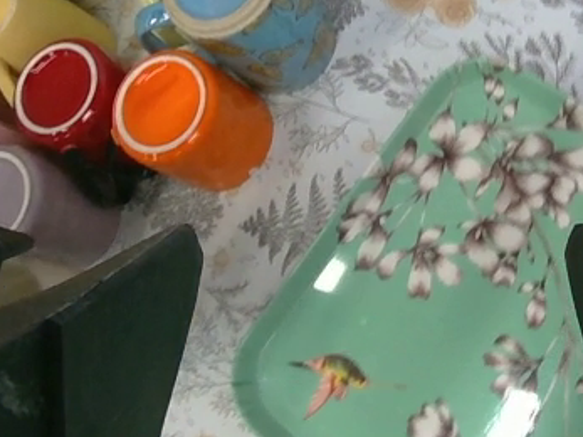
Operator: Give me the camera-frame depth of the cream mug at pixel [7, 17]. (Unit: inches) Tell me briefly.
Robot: 18.7 inches from the camera.
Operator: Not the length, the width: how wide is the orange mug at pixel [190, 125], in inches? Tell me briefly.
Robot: 3.1 inches, roughly.
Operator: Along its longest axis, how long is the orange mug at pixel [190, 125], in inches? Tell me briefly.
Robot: About 4.4 inches, I think.
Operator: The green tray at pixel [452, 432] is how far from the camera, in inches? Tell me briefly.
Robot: The depth is 16.6 inches.
